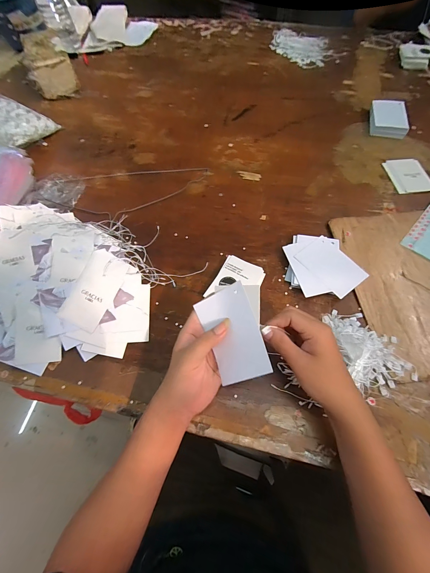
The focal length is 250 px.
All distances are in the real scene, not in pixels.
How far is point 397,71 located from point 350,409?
914mm

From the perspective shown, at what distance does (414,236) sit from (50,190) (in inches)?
27.75

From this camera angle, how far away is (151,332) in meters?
0.388

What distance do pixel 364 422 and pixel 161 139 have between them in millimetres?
673

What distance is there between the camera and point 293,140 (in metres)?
0.584

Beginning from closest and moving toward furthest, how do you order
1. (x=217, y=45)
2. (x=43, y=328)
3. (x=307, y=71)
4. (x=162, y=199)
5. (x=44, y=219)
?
1. (x=43, y=328)
2. (x=44, y=219)
3. (x=162, y=199)
4. (x=307, y=71)
5. (x=217, y=45)

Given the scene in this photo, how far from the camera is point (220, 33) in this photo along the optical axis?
811 millimetres

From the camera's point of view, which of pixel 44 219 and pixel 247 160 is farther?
pixel 247 160

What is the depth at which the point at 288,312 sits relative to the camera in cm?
29.1

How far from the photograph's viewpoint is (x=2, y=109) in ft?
1.881

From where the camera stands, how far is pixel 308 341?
0.279 m

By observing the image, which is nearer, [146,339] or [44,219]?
[146,339]

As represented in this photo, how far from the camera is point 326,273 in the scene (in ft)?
1.331

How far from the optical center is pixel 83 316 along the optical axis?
375 mm

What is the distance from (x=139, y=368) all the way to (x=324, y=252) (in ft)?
1.129

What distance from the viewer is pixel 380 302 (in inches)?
15.58

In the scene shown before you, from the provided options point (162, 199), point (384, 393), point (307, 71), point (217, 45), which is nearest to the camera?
point (384, 393)

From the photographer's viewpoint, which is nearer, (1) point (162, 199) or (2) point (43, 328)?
(2) point (43, 328)

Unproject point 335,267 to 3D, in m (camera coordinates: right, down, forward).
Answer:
(0.195, -0.030, 0.409)

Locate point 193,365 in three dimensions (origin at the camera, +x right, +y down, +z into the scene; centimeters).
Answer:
(-2.3, 8.6, 27.4)

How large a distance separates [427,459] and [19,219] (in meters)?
0.688

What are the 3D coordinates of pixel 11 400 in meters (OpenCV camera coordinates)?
(-0.823, 0.463, 1.024)

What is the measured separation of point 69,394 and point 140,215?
0.335 metres
